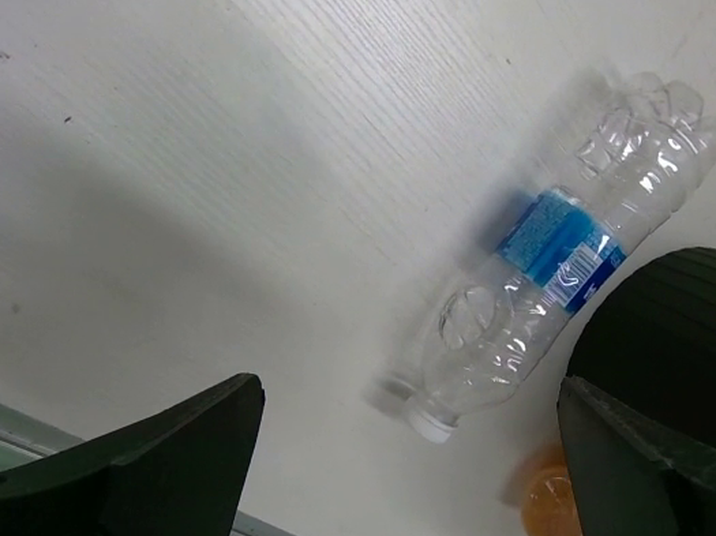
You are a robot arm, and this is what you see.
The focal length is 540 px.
Q: Looking at the blue label, how wide is it?
A: 2.7 cm
B: 1.4 cm
C: 5.3 cm
D: 0.7 cm
A: C
